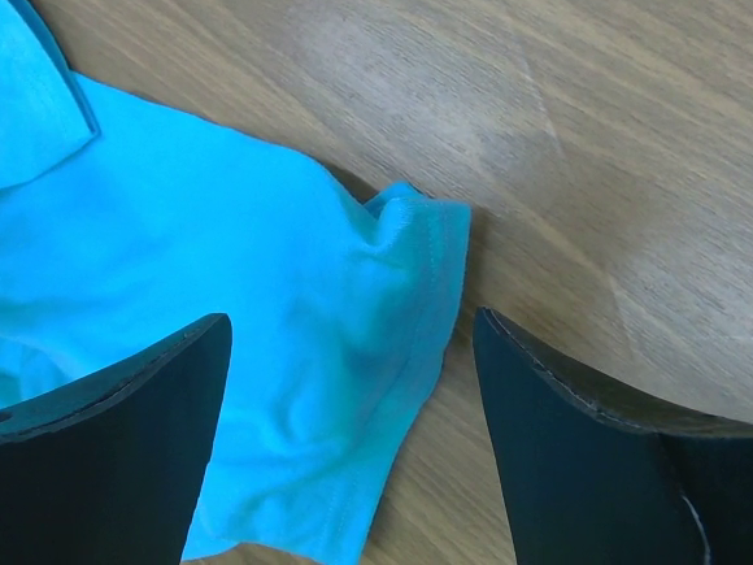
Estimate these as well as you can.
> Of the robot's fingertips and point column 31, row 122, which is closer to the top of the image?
point column 31, row 122
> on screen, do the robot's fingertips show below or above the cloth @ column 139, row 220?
below
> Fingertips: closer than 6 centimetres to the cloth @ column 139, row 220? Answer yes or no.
no
